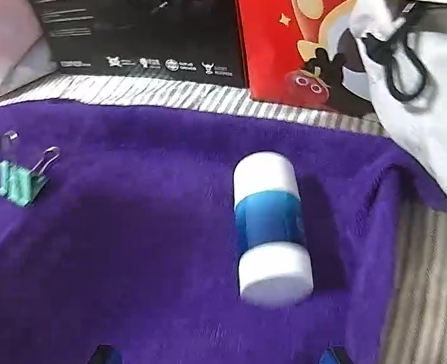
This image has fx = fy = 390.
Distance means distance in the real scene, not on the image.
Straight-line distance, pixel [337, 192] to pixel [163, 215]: 4 inches.
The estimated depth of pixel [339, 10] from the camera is 8 inches.
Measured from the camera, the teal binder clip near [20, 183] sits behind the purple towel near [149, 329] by 3 inches.
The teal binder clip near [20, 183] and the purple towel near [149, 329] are 6 inches apart.
